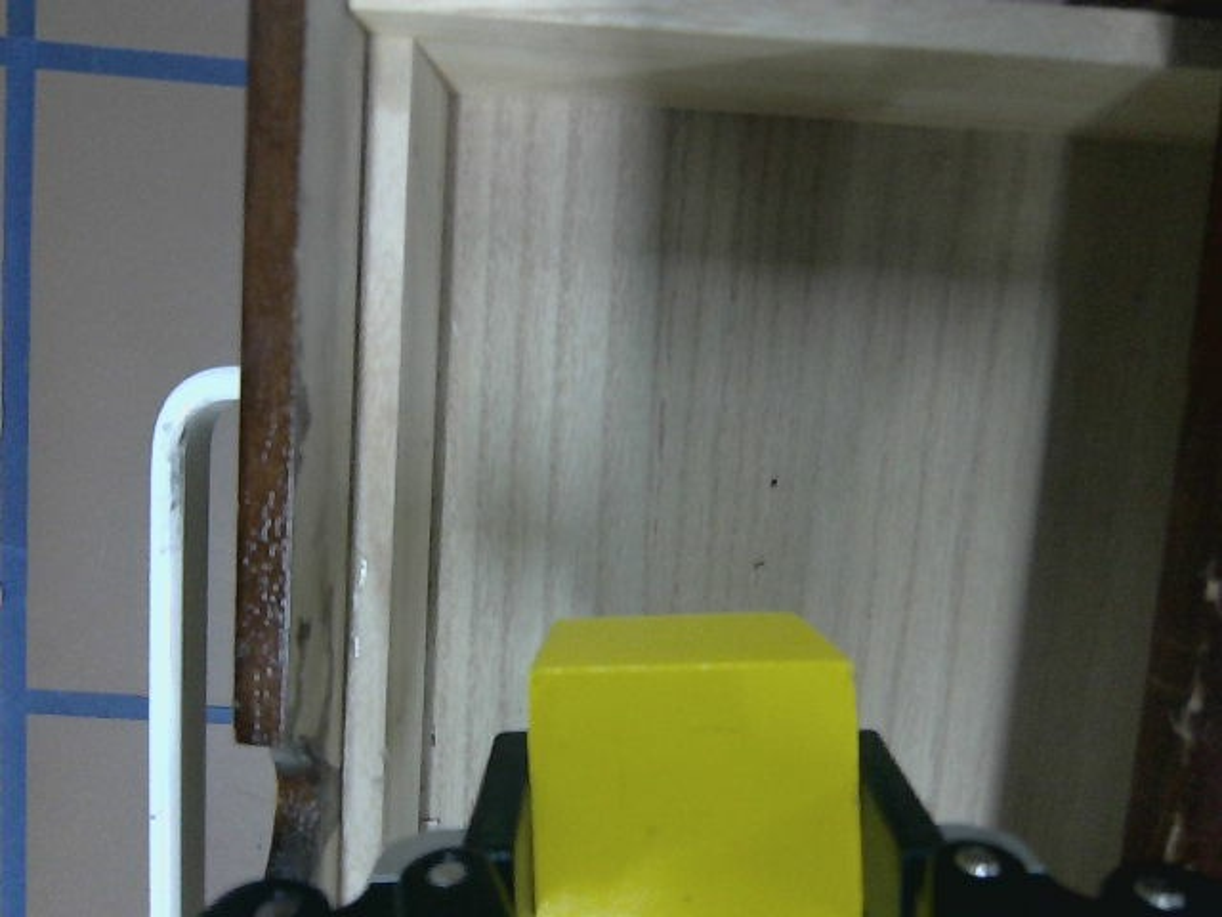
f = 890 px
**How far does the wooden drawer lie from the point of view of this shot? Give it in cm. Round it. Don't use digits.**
twenty-two centimetres

